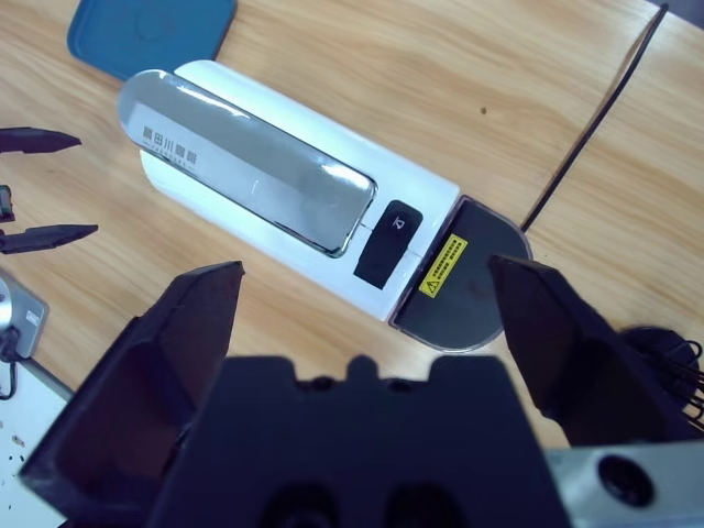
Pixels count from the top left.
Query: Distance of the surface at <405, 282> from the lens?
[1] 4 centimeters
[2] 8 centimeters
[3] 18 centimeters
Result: 3
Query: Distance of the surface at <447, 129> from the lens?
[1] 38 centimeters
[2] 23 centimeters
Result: 1
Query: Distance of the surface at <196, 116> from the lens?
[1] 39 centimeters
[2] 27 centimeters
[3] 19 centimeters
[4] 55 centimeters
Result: 3
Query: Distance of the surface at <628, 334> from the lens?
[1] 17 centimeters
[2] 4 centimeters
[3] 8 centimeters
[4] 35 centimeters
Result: 4
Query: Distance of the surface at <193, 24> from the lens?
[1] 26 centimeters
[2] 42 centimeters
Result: 2
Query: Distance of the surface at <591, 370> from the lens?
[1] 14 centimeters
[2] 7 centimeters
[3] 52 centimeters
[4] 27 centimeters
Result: 2
